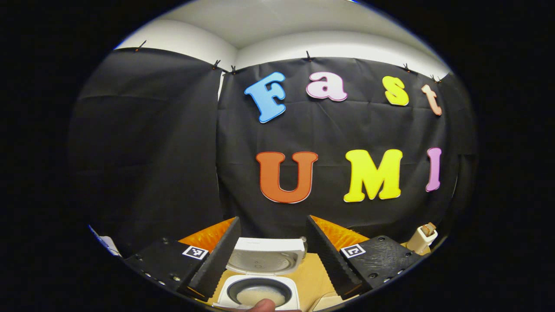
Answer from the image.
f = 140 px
**What distance separates the surface at column 253, row 235 from the camera? No need to be exact.**
686 mm

**How far is the surface at column 231, row 82 from where the picture was taken? No need to be exact.**
800 mm

**Check whether the surface at column 290, row 188 lies at a greater depth than the surface at column 241, row 54. Yes or no?**
no

